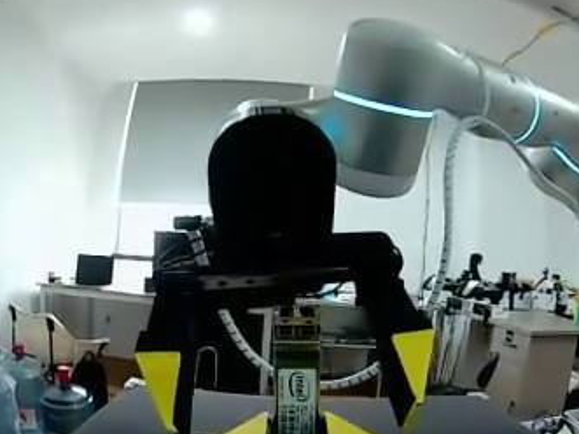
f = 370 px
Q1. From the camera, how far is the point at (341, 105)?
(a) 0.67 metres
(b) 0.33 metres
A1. (b)

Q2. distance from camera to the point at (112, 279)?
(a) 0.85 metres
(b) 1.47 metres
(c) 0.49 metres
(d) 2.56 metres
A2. (d)

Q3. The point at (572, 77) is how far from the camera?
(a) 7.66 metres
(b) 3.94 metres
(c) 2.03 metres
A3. (c)

